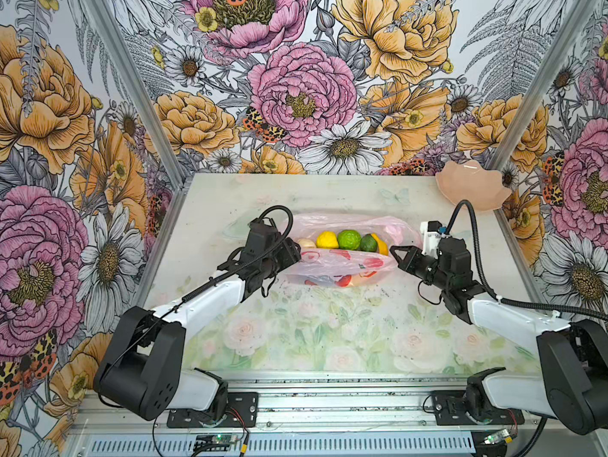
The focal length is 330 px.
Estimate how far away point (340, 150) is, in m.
1.185
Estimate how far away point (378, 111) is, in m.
1.063
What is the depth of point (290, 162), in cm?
122.4
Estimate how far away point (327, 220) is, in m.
0.921
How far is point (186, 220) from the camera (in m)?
1.120
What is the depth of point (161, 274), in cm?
99.5
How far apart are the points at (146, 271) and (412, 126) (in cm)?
99.5
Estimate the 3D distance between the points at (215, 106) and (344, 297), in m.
0.717
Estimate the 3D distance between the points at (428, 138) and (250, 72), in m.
0.633
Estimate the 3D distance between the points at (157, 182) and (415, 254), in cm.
88.8
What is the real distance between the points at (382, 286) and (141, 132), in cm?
88.3
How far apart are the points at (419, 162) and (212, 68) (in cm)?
77.9
